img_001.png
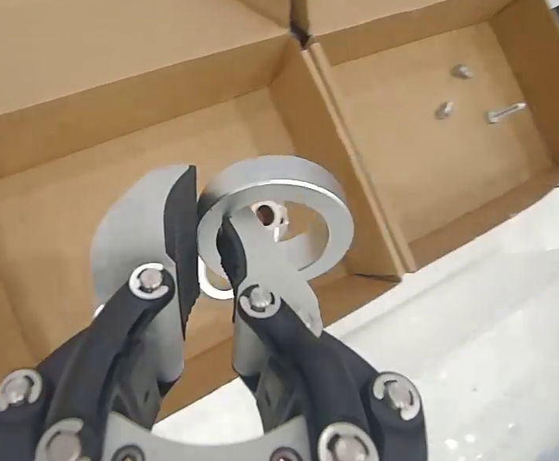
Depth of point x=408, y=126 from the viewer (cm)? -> In camera coordinates, point x=408, y=126 has a depth of 42.9 cm.
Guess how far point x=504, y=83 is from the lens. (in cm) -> Measured from the camera, point x=504, y=83 is 49.2 cm away.
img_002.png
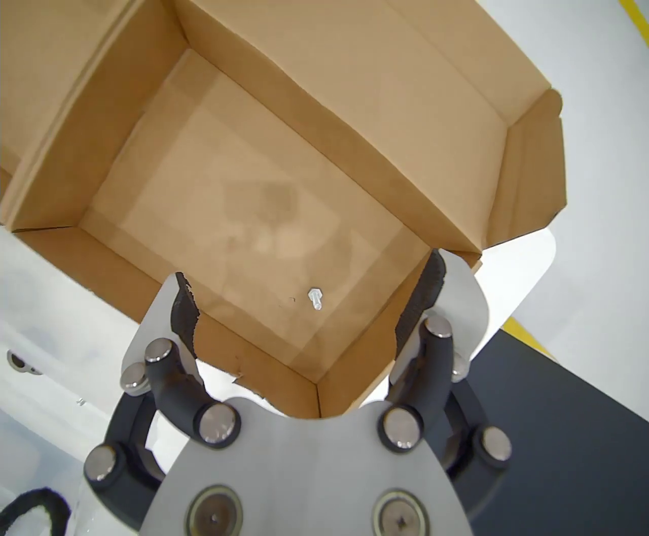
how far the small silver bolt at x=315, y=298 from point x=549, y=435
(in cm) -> From the small silver bolt at x=315, y=298 to point x=549, y=435 it is 82.8 cm.
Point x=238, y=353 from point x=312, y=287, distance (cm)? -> The segment joining point x=238, y=353 and point x=312, y=287 has a length of 9.6 cm.
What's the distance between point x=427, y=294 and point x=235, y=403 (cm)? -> A straight line from point x=427, y=294 to point x=235, y=403 would be 7.6 cm long.
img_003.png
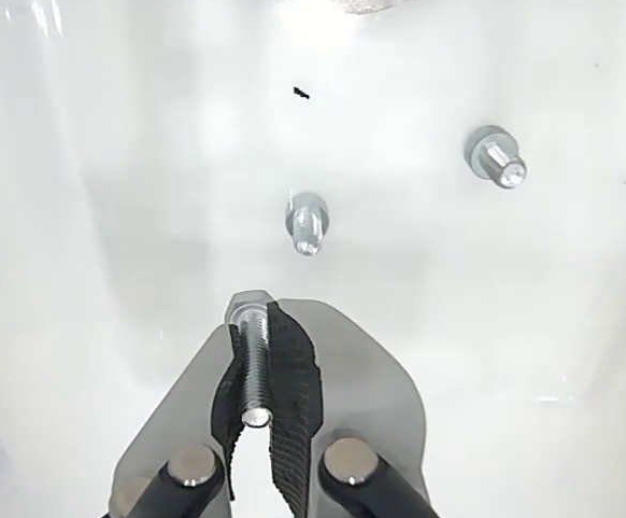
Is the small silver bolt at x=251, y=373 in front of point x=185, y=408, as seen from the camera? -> Nope.
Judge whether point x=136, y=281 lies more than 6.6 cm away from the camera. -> Yep.
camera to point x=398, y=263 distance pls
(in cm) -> The depth of point x=398, y=263 is 16.2 cm.
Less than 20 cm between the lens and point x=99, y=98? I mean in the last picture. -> Yep.
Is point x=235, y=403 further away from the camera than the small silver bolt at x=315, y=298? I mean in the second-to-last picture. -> Nope.
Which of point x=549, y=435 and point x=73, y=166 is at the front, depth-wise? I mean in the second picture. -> For point x=549, y=435 versus point x=73, y=166, closer to the camera is point x=73, y=166.
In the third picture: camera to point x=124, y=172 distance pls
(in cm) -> By my estimate, point x=124, y=172 is 14.8 cm from the camera.
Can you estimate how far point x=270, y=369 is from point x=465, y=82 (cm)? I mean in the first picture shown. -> Measured in 3D, the distance from point x=465, y=82 to point x=270, y=369 is 48.5 cm.
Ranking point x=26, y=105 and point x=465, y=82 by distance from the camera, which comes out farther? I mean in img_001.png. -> Between point x=465, y=82 and point x=26, y=105, the one that lies farther from the camera is point x=465, y=82.
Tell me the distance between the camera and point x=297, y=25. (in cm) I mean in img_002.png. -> From where the picture was taken, point x=297, y=25 is about 16.9 cm away.
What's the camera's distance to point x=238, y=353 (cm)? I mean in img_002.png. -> The scene depth at point x=238, y=353 is 23.9 cm.
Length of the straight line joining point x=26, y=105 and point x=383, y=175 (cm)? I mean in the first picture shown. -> The 3D distance between point x=26, y=105 and point x=383, y=175 comes to 33.8 cm.
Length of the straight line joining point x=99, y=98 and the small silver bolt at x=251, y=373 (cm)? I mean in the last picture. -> A string stretched from point x=99, y=98 to the small silver bolt at x=251, y=373 would measure 8.1 cm.
